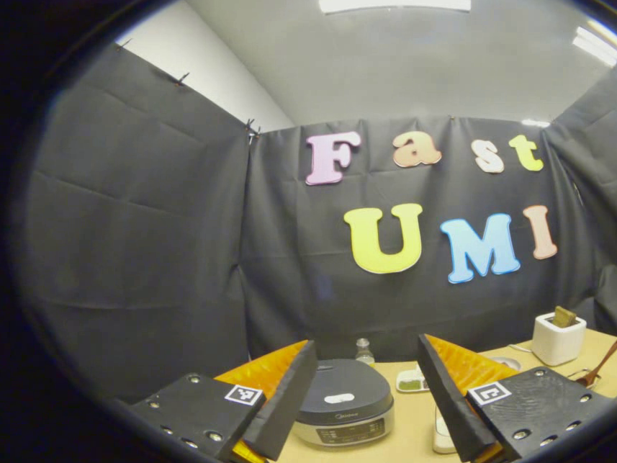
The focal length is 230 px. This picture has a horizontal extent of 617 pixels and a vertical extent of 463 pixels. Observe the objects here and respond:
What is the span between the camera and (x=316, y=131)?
1.288m

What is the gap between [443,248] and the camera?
0.858 m

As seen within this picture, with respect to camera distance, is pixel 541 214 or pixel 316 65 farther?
pixel 316 65

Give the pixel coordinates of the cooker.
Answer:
(342, 407)

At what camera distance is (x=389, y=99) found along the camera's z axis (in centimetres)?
255.7

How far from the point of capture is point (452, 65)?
5.265 feet

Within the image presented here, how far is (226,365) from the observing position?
818 millimetres

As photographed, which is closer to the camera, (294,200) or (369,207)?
(369,207)

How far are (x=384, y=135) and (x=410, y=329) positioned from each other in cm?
115.0

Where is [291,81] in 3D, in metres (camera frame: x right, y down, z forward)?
(-0.393, -2.274, 2.510)

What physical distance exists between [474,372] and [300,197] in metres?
1.117

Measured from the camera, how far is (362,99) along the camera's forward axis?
8.845 feet

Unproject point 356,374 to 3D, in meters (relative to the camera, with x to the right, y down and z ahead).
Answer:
(0.081, 0.354, 0.406)

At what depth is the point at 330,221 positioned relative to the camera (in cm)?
105.3

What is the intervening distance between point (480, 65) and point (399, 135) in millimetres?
2098

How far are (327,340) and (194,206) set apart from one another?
882 mm

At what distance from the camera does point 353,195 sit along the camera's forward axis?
1.065 metres

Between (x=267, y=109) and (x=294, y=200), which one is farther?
(x=267, y=109)
